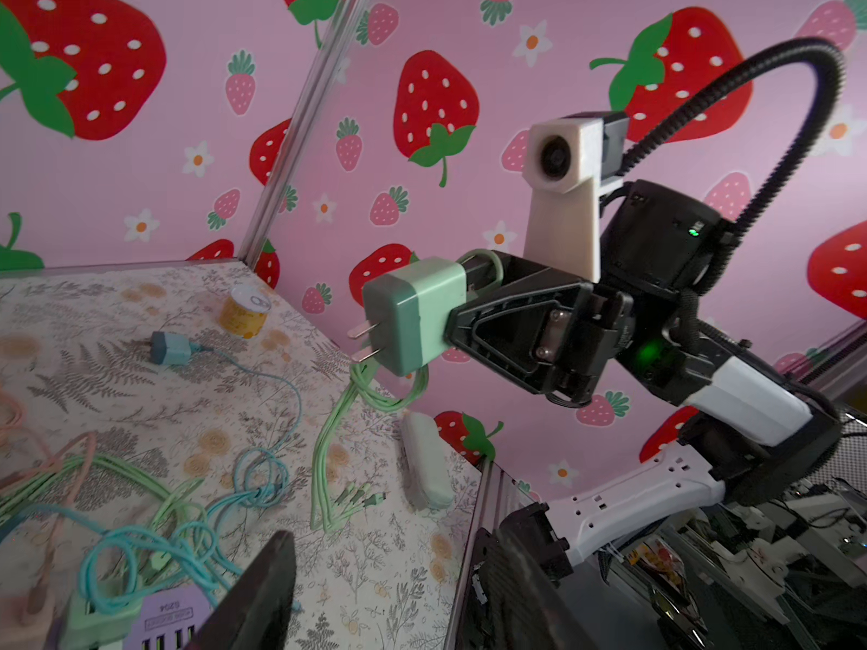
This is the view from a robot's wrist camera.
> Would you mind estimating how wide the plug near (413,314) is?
Around 5.1 centimeters, I'd say.
